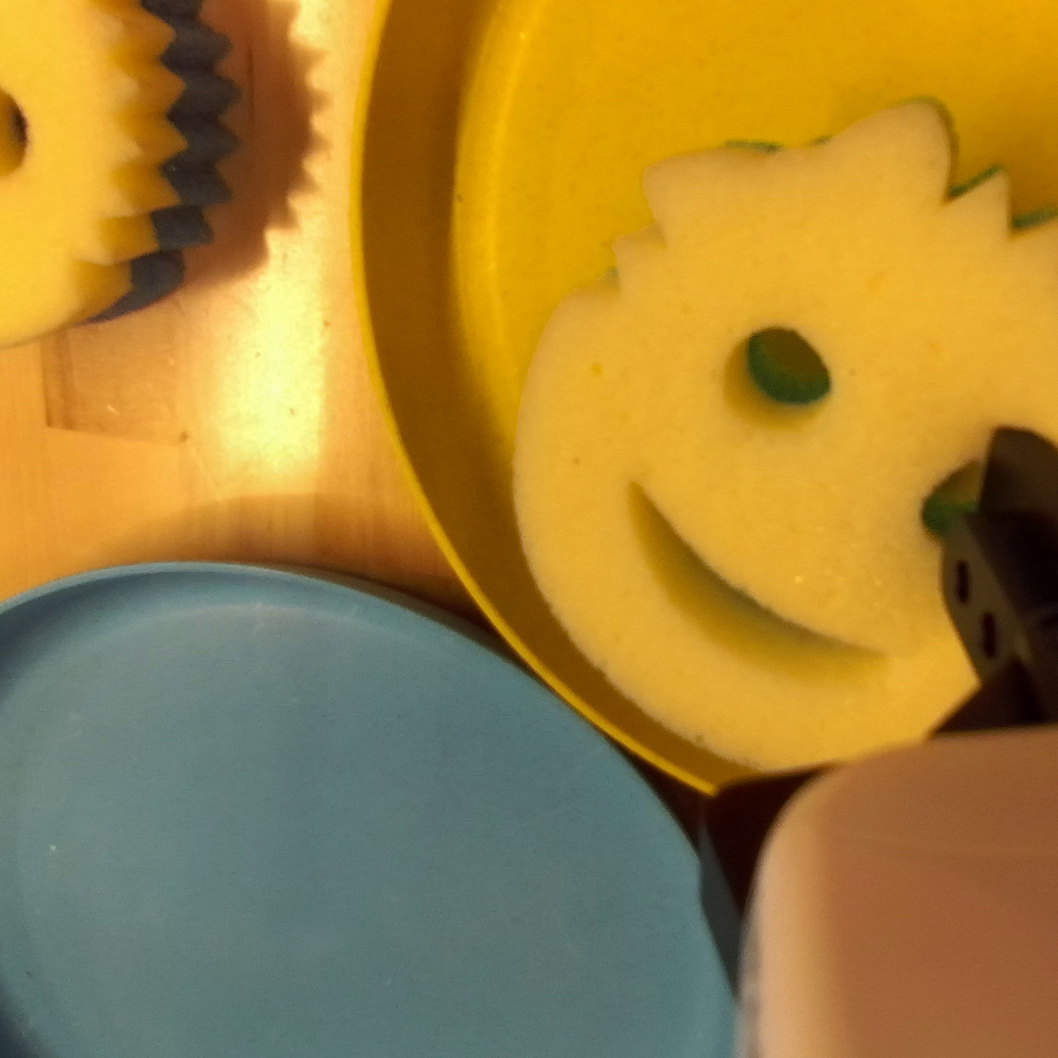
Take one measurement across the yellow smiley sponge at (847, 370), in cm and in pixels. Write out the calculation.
Real size ≈ 9.4 cm
Edges: (633, 698), (971, 182)
Size in the image = √((971 - 633)² + (698 - 182)²) = 617 px
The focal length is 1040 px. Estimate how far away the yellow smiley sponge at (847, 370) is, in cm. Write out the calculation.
Distance from the camera = focal length × real size / size in the image = 1040 × 9.4 / 617 = 15.8 cm
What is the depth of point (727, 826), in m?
0.099
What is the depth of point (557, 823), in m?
0.272
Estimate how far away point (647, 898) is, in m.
0.276
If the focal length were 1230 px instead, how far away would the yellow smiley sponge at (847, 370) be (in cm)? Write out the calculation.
Distance from the camera = focal length × real size / size in the image = 1230 × 9.4 / 617 = 18.7 cm
